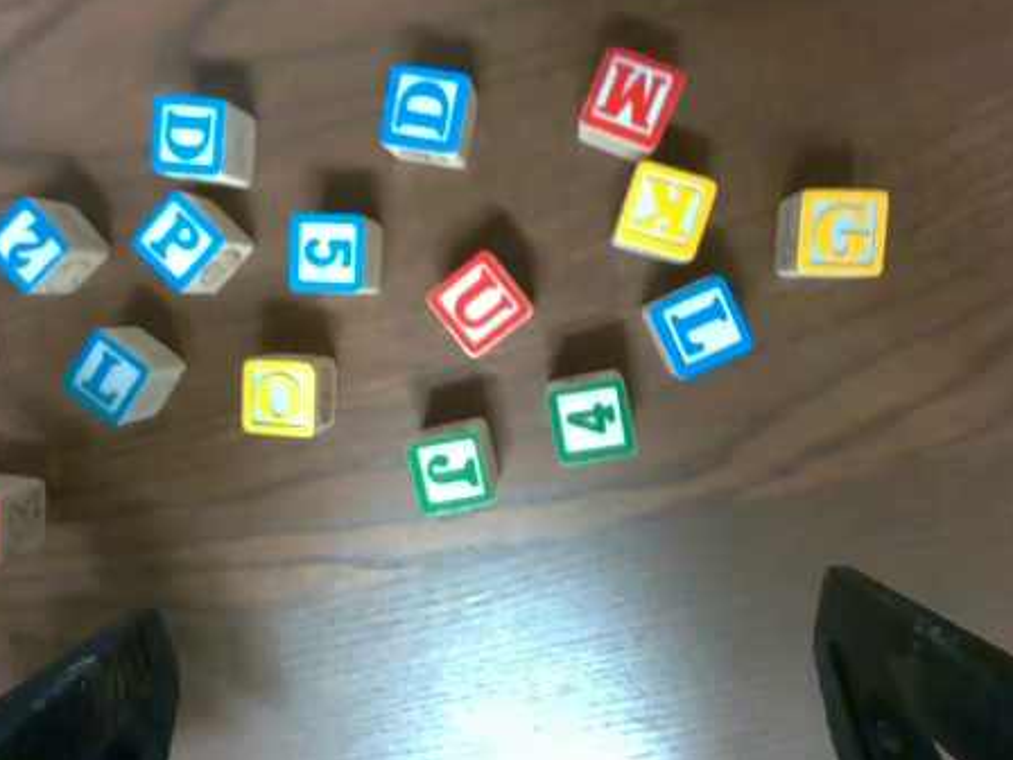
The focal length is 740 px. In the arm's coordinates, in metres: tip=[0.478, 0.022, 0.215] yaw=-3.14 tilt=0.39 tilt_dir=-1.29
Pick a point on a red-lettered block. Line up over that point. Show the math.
Red-lettered block: at (482, 306)
Going straight down, the gripper lands at: (534, 433)
Error right in the image ≈ -0.019 m
Error up in the image ≈ 0.053 m
Image right, in the arm's axes = (cos(yaw), sin(yaw)) = (cos(-3.14), sin(-3.14)) = (-1.000, -0.002)
Image up, in the arm's axes = (-sin(yaw), cos(yaw)) = (0.002, -1.000)
Move = error right × image right + error up × image up = -0.019 × (-1.000, -0.002) + 0.053 × (0.002, -1.000) = (0.019, -0.053) m
Target = tip + move = (0.478, 0.022) + (0.019, -0.053) = (0.497, -0.031) m
Distance to move = √(0.019² + (-0.053)²) = 0.056 m
Lined up before moving (within 0.02 m)? 0.056 ≥ 0.02, so no
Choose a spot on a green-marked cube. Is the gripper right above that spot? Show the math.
Green-marked cube: at (593, 424)
Going straight down, the gripper lands at: (534, 433)
Error right in the image ≈ 0.024 m
Error up in the image ≈ 0.008 m
Image right, in the arm's axes = (cos(yaw), sin(yaw)) = (cos(-3.14), sin(-3.14)) = (-1.000, -0.002)
Image up, in the arm's axes = (-sin(yaw), cos(yaw)) = (0.002, -1.000)
Move = error right × image right + error up × image up = 0.024 × (-1.000, -0.002) + 0.008 × (0.002, -1.000) = (-0.024, -0.008) m
Target = tip + move = (0.478, 0.022) + (-0.024, -0.008) = (0.454, 0.014) m
Distance to move = √((-0.024)² + (-0.008)²) = 0.025 m
Lined up (within 0.02 m)? 0.025 ≥ 0.02, so no
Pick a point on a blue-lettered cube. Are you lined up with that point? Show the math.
Blue-lettered cube: at (426, 134)
Going straight down, the gripper lands at: (534, 433)
Error right in the image ≈ -0.041 m
Error up in the image ≈ 0.118 m
Image right, in the arm's axes = (cos(yaw), sin(yaw)) = (cos(-3.14), sin(-3.14)) = (-1.000, -0.002)
Image up, in the arm's axes = (-sin(yaw), cos(yaw)) = (0.002, -1.000)
Move = error right × image right + error up × image up = -0.041 × (-1.000, -0.002) + 0.118 × (0.002, -1.000) = (0.041, -0.118) m
Target = tip + move = (0.478, 0.022) + (0.041, -0.118) = (0.519, -0.096) m
Distance to move = √(0.041² + (-0.118)²) = 0.125 m
Lined up (within 0.02 m)? 0.125 ≥ 0.02, so no
